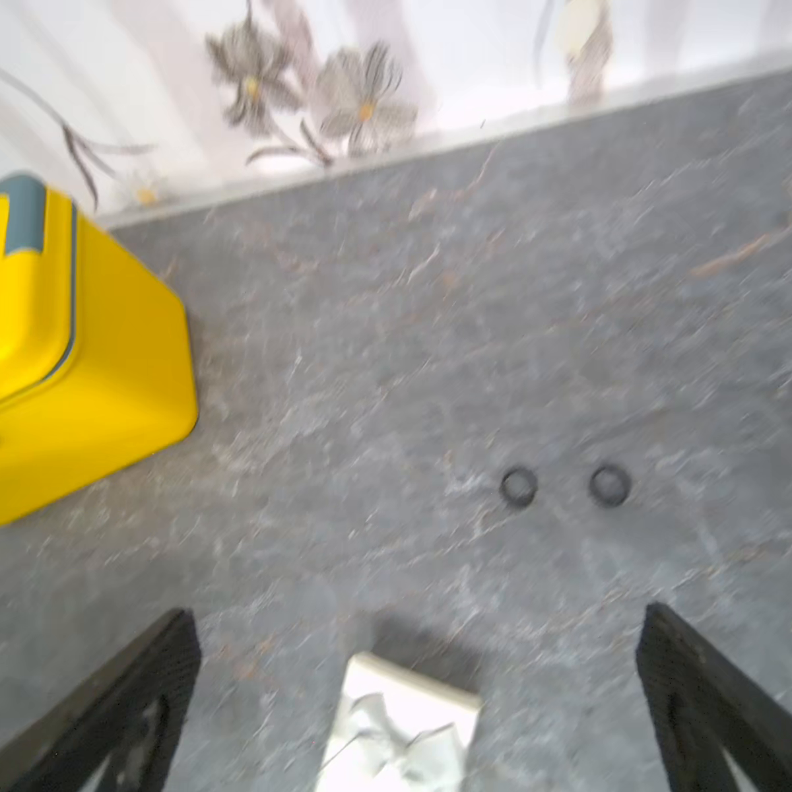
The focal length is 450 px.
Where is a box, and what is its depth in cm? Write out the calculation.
Position in the image: (404, 720)
Opposite edges: (334, 720), (467, 755)
Size in pixels = sqrt((467 - 334)**2 + (755 - 720)**2) = 138 px
Physical size ~ 7.1 cm
Distance = focal length * physical size / size in pixels = 450 * 7.1 / 138 = 23.2 cm
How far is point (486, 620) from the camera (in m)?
0.27
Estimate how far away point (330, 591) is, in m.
0.30
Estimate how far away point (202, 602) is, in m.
0.32
